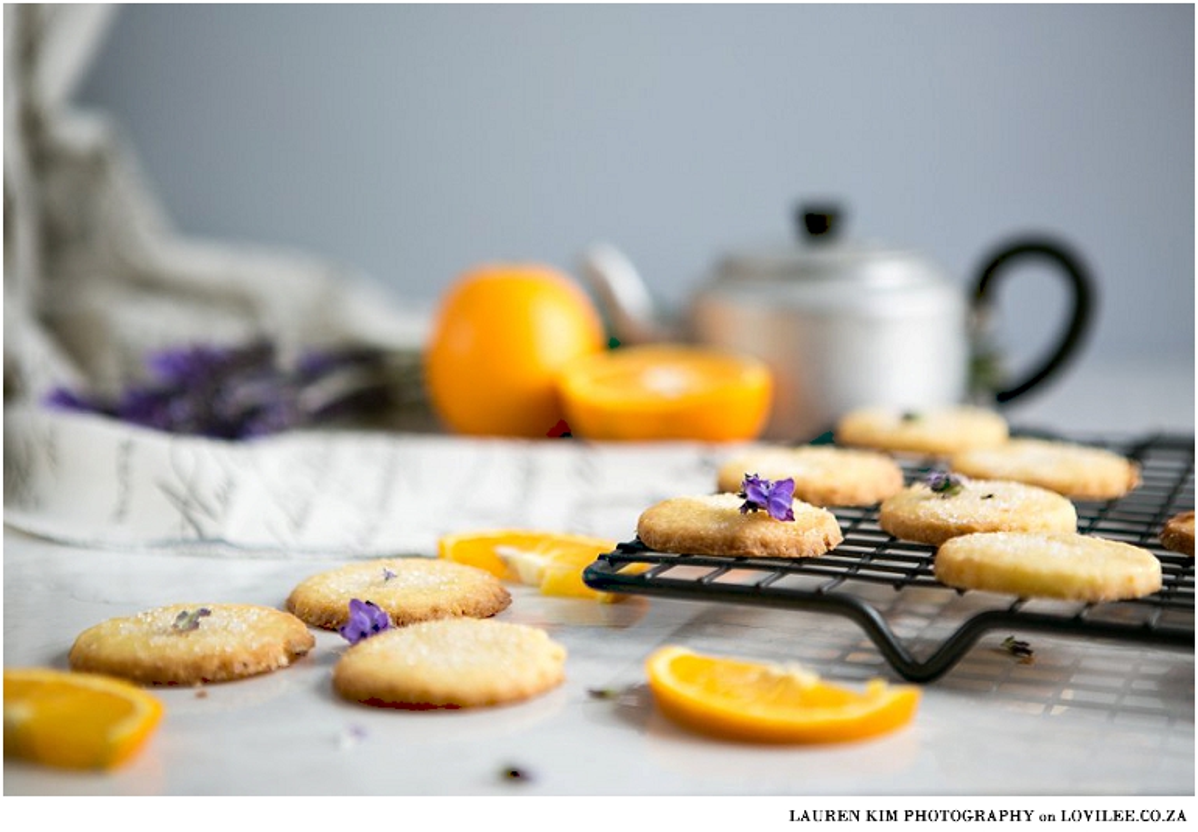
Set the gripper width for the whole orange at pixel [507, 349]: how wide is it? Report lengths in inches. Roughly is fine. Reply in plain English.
The whole orange at pixel [507, 349] is roughly 3 in across.
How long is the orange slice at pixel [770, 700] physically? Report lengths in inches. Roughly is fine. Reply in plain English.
Lengthwise, the orange slice at pixel [770, 700] comes in at around 3 in.
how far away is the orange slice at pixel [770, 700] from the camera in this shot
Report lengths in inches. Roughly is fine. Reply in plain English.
The orange slice at pixel [770, 700] is at a depth of 23 in.
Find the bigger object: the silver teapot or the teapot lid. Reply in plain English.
In actual size, the bigger of the teapot lid and the silver teapot is the silver teapot.
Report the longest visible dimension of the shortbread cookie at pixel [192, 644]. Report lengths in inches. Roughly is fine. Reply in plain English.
The object referred to as the shortbread cookie at pixel [192, 644] is roughly 3 in long.
